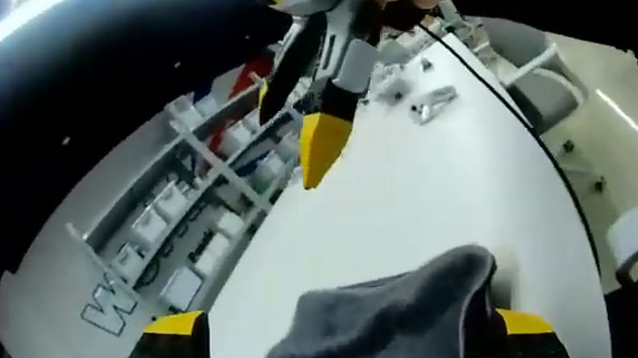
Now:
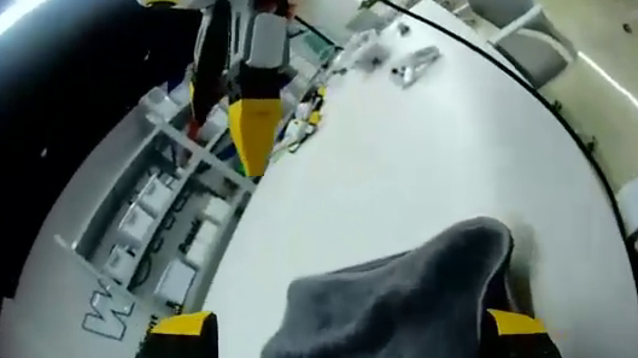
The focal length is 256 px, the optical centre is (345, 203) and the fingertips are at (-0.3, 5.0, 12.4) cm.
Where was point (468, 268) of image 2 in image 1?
[455, 288]
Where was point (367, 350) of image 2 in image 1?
[366, 353]
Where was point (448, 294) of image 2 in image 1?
[437, 309]
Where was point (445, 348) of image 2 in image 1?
[433, 355]
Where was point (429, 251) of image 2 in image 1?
[425, 272]
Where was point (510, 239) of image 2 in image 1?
[493, 263]
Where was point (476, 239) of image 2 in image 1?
[463, 263]
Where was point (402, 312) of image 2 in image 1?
[398, 323]
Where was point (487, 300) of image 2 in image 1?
[468, 313]
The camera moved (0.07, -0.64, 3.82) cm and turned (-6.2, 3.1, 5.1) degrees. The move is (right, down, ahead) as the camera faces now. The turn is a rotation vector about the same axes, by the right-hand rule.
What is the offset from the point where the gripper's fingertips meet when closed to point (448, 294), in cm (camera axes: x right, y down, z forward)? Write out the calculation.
In image 1: (437, 309)
Lens distortion: large, but it mostly cancels out here
Corrected for the turn = (437, 309) rotated by (6.2, -3.1, -5.1) degrees = (426, 269)
Shift in y = 269 - 294 = -25 px
Pixels from centre = 269 - 203 = 66 px
Depth = (focal length * move down - pixels from centre * move ahead) / shift = (256 * (-0.64) - 66 * 3.82) / (-25) = (-163.84 - 252.12) / (-25) = -415.96 / (-25) = 16.6 cm
Right of the camera ~ 7.4 cm
Down from the camera ~ 6.6 cm
From the fingertips = (right, down, depth) - fingertips = (7.4, 6.6, 16.6) - (-0.3, 5.0, 12.4) = (7.7, 1.6, 4.2) cm
Between the fingers? no
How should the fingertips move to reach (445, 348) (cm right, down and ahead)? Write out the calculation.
In image 1: (433, 355)
Lens distortion: large, but it mostly cancels out here
Corrected for the turn = (433, 355) rotated by (6.2, -3.1, -5.1) degrees = (425, 310)
Shift in y = 310 - 348 = -38 px
Pixels from centre = 310 - 203 = 107 px
Depth = (focal length * move down - pixels from centre * move ahead) / shift = (256 * (-0.64) - 107 * 3.82) / (-38) = (-163.84 - 408.74) / (-38) = -572.58 / (-38) = 15.1 cm
Right of the camera ~ 7.2 cm
Down from the camera ~ 10.4 cm
From the fingertips = (right, down, depth) - fingertips = (7.2, 10.4, 15.1) - (-0.3, 5.0, 12.4) = (7.5, 5.4, 2.7) cm
Between the fingers? no
